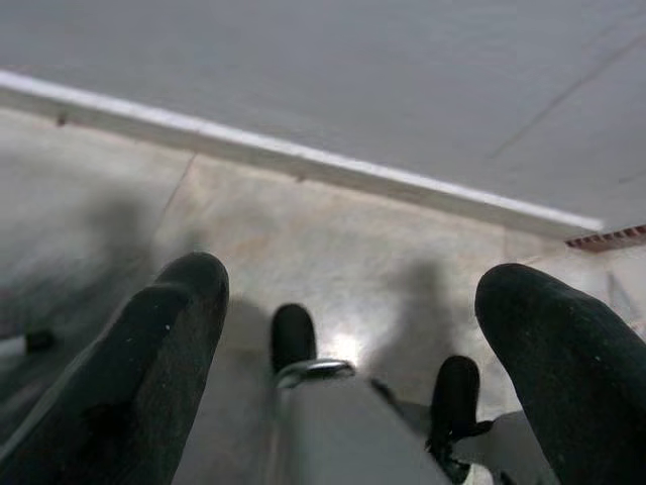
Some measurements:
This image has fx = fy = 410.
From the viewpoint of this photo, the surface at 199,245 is 61.5 cm away.
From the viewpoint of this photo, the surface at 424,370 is 64.1 cm away.
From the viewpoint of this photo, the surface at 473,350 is 65.7 cm away.
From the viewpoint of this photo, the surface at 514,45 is 31.6 cm away.
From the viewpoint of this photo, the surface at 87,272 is 58.9 cm away.
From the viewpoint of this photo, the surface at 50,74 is 49.4 cm away.
